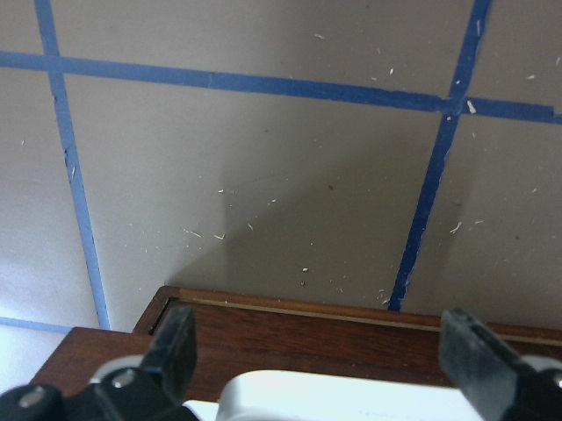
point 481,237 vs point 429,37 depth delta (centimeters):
5.6
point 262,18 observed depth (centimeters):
22.3
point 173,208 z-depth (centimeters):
29.0
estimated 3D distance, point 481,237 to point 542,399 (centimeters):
20.5
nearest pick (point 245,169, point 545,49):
point 545,49
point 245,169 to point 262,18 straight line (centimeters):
9.1
